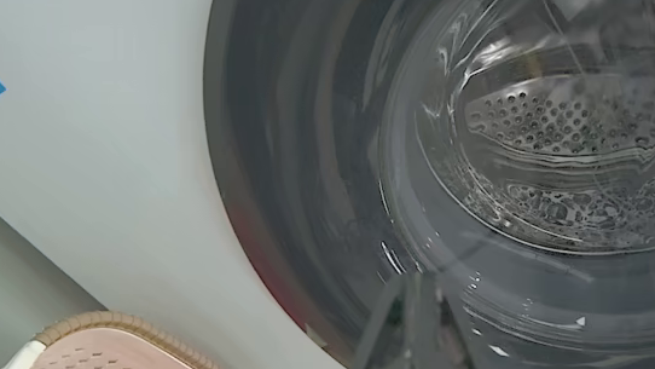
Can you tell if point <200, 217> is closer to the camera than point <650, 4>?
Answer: no
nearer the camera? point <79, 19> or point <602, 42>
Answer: point <602, 42>
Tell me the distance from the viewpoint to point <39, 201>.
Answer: approximately 487mm
